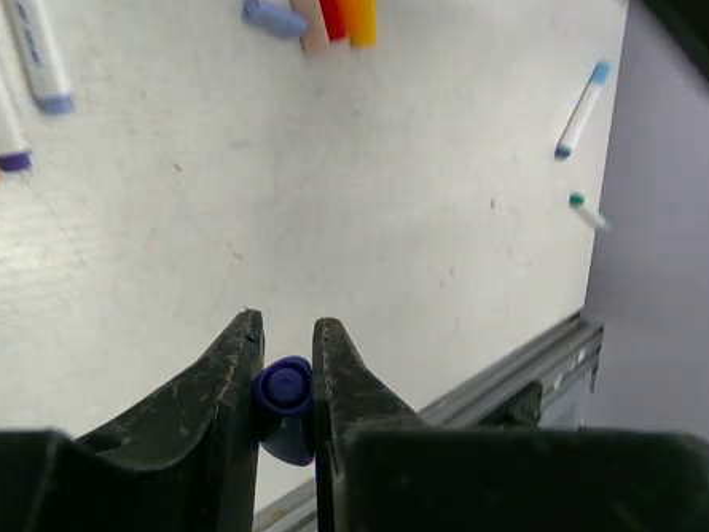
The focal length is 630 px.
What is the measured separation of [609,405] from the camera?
0.85 m

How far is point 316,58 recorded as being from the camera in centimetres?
31.8

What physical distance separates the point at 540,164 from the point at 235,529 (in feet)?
1.75

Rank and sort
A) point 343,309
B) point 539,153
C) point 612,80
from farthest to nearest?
point 612,80 > point 539,153 > point 343,309

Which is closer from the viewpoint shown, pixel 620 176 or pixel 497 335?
pixel 497 335

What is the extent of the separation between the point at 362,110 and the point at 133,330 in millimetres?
179

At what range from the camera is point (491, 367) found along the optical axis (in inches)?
23.02

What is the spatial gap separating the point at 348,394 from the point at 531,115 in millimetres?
490

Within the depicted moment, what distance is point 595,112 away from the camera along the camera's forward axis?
2.165ft

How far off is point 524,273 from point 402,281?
0.21 metres

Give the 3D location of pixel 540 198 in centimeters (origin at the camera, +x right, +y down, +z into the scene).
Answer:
(17.3, -6.3, 59.3)

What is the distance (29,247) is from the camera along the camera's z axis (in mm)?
220

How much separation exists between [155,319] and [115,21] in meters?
0.12

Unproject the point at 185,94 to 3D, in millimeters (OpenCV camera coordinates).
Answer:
(-72, -73, 260)

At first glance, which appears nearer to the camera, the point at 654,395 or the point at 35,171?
the point at 35,171

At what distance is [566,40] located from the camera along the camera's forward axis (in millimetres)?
564

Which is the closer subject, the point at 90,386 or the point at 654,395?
the point at 90,386

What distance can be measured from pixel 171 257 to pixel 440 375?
0.29 m

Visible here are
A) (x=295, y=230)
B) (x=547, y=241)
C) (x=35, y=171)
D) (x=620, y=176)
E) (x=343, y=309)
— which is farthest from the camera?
(x=620, y=176)

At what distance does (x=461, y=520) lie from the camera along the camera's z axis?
3.2 centimetres

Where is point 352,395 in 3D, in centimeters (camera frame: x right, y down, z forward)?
(0.0, 2.0, 9.5)

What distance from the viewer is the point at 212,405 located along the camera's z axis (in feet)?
0.29

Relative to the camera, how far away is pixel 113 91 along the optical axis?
0.23 meters
